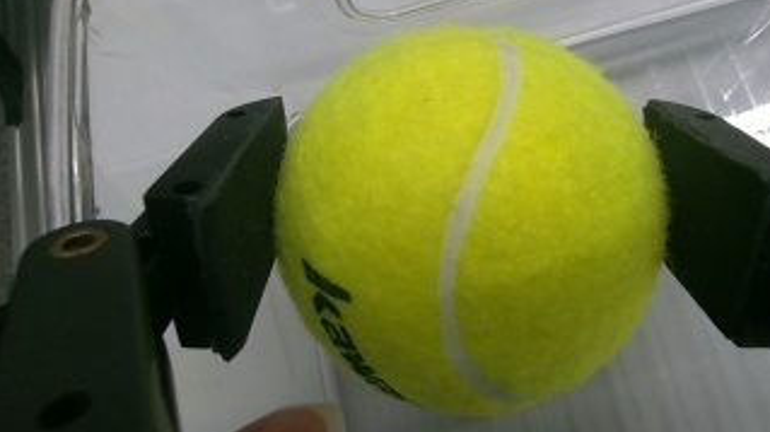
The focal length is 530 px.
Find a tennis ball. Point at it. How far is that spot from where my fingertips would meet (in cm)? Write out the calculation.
Where the fingertips would meet: pixel (452, 158), depth ≈ 10.8 cm
Tennis ball: pixel (474, 208), depth ≈ 7.1 cm
Forward = object depth − fingertip depth = 7.1 − 10.8 = -3.7 cm
Right of the fingertips ≈ 0.1 cm
Down from the fingertips ≈ 0.8 cm
Total distance = √(forward² + right² + down²) = √((-3.7)² + 0.1² + 0.8²) = 3.8 cm
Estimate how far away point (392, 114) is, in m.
0.078
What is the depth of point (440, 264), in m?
0.073
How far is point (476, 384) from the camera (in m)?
0.080
